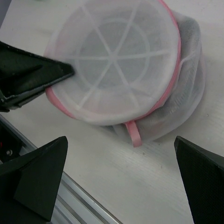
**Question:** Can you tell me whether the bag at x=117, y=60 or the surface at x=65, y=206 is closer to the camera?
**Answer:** bag at x=117, y=60

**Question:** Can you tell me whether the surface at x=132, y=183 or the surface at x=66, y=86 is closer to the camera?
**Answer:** surface at x=66, y=86

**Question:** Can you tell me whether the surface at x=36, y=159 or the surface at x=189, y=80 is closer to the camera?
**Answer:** surface at x=36, y=159

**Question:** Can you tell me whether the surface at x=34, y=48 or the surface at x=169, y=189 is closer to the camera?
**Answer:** surface at x=169, y=189

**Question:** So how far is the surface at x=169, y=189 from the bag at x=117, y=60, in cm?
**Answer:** 18.3

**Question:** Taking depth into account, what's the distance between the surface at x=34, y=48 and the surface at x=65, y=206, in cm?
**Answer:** 38.7

